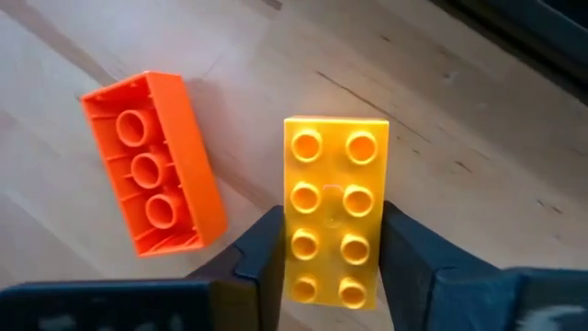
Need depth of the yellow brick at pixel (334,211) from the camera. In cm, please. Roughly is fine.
9

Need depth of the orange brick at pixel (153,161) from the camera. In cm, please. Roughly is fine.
10

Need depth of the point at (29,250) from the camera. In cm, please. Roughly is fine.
16

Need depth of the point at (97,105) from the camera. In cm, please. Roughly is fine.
10

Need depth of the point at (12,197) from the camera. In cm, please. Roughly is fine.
16

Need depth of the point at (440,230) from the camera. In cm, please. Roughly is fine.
11

